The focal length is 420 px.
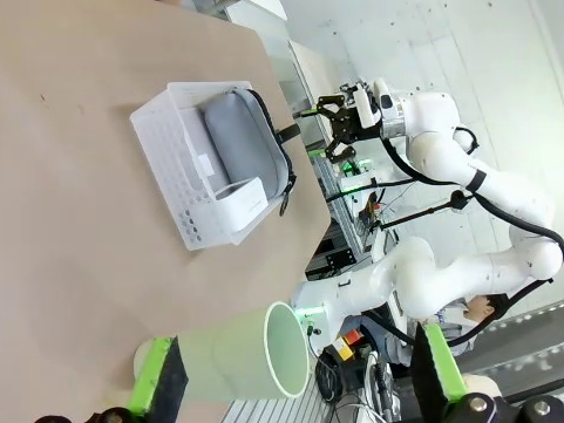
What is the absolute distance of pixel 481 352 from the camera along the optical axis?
3673 millimetres

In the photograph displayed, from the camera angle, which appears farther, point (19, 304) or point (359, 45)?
point (359, 45)

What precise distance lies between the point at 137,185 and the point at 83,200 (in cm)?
9.5

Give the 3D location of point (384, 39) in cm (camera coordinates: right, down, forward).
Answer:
(86.6, -146.2, 332.9)

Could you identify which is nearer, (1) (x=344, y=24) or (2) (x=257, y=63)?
(2) (x=257, y=63)

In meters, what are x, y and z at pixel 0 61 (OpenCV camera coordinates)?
(-0.274, -0.150, 0.335)

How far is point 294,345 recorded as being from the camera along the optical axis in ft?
1.31

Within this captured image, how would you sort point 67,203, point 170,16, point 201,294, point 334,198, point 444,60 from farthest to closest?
point 444,60, point 334,198, point 170,16, point 201,294, point 67,203

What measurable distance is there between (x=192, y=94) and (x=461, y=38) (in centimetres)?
324.1

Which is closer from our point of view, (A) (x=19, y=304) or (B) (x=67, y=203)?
(A) (x=19, y=304)

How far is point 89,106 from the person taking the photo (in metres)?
0.45

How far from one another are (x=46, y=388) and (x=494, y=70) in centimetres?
364.9

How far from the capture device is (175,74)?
65.3 cm

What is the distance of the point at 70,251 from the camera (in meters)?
0.37

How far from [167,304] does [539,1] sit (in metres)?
3.68

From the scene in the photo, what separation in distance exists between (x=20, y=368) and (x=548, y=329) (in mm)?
4345

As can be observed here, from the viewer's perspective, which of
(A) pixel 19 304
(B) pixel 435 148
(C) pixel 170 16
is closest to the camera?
(A) pixel 19 304

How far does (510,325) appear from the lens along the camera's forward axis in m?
3.80

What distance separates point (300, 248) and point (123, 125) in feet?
1.74

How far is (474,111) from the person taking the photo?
3249 mm

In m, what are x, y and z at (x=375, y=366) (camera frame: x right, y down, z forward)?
(0.322, 0.524, 1.353)

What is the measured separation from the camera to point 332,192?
227.1 centimetres

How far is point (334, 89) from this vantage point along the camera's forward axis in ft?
8.56
